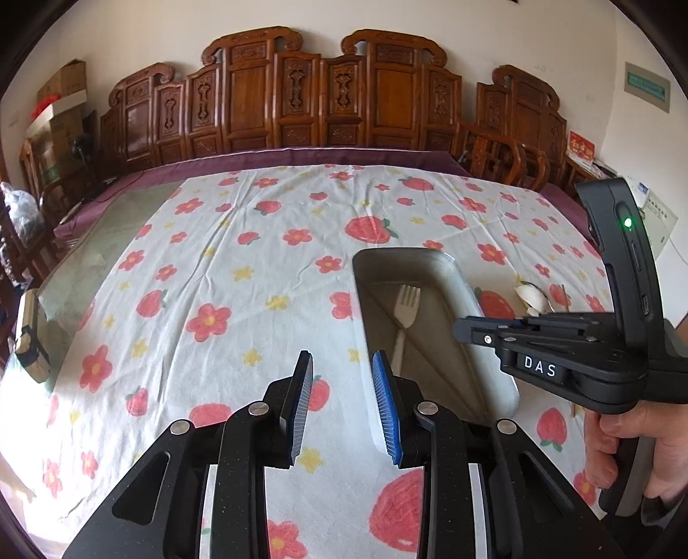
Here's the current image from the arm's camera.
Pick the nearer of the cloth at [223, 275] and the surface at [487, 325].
The surface at [487, 325].
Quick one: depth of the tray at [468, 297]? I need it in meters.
0.257 meters.
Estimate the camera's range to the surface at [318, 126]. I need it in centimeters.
106.6 centimeters.
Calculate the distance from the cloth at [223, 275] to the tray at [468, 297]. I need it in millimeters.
304 millimeters.
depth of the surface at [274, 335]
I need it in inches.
10.7 inches.
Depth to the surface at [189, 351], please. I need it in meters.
0.249 meters.
